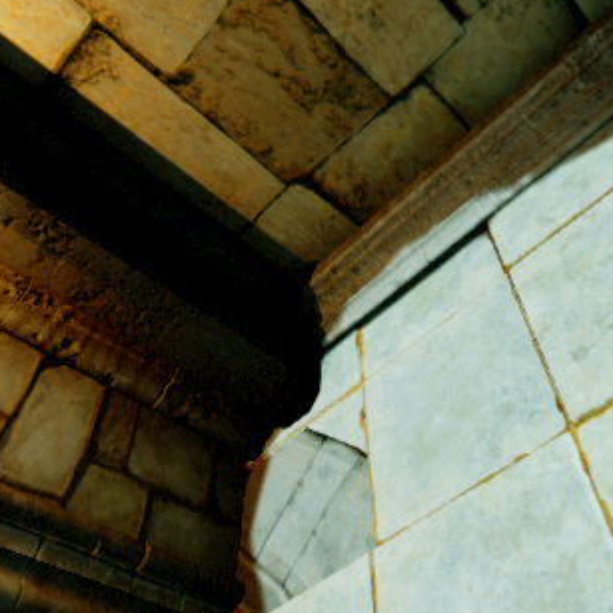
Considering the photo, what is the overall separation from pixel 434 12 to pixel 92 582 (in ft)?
8.11

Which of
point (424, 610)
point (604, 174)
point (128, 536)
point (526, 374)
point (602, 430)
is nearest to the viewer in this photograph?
point (602, 430)

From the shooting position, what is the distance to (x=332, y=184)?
2.96 metres

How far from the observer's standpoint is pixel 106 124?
2.82 metres

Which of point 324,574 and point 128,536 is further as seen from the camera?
point 128,536

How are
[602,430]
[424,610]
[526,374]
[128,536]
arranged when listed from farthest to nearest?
[128,536], [526,374], [424,610], [602,430]

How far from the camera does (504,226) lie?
259 cm

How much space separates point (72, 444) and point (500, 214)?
6.48 ft

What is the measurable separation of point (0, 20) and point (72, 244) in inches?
35.6

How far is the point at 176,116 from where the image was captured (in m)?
2.78

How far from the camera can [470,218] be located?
272 cm

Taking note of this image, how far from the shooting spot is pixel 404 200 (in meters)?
2.90

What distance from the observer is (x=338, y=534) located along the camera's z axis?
7.89 feet

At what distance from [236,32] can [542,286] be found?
155cm

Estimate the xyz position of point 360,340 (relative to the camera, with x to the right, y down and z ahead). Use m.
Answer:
(0.28, 0.16, 3.04)

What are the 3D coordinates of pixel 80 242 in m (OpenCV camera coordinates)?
(-0.84, -0.25, 2.55)

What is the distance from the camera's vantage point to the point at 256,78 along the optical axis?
2668mm

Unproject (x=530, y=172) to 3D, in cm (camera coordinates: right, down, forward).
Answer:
(95, -56, 256)

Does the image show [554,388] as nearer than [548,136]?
Yes

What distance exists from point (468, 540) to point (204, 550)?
4.24 feet

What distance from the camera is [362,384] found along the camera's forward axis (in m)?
2.81

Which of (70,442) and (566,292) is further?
(70,442)

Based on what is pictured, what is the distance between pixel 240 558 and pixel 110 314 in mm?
1172
